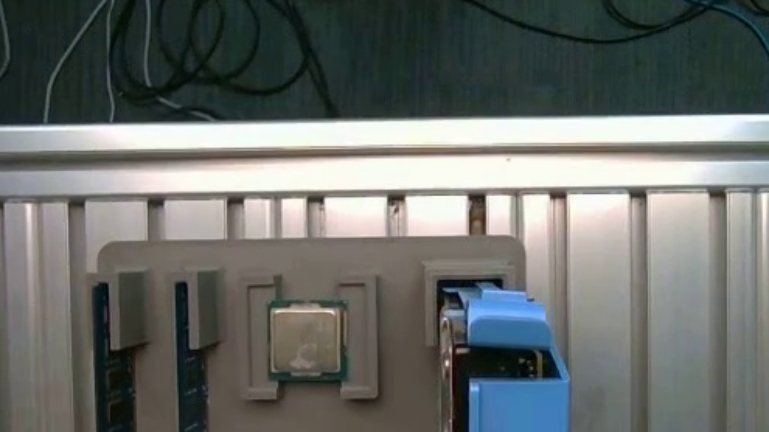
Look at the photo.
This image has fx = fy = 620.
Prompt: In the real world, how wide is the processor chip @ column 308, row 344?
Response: 3.5 cm.

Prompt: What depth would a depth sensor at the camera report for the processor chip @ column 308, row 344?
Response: 28.6 cm.

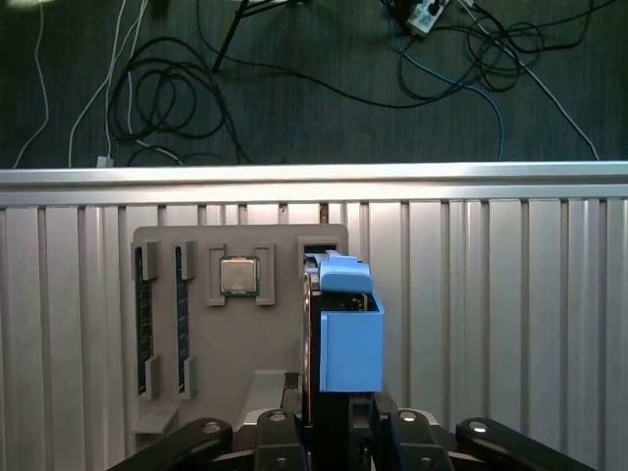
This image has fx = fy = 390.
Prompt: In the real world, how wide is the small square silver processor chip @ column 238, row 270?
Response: 3.4 cm.

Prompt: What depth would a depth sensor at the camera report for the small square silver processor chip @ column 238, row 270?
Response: 36.2 cm.

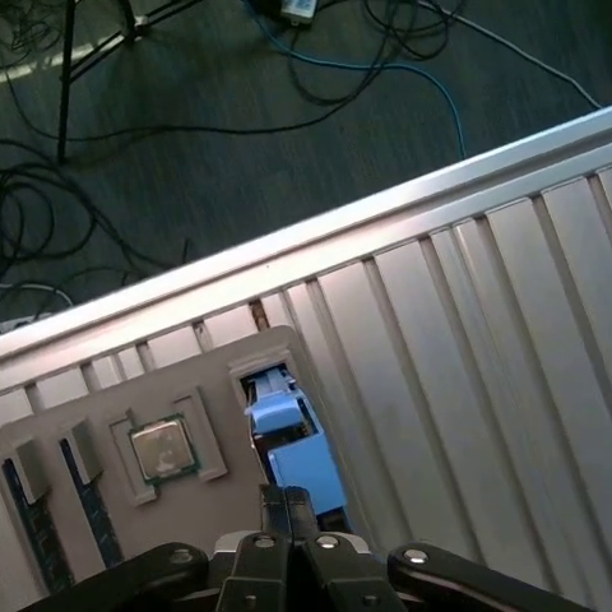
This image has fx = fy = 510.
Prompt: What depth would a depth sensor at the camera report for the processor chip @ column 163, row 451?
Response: 31.3 cm.

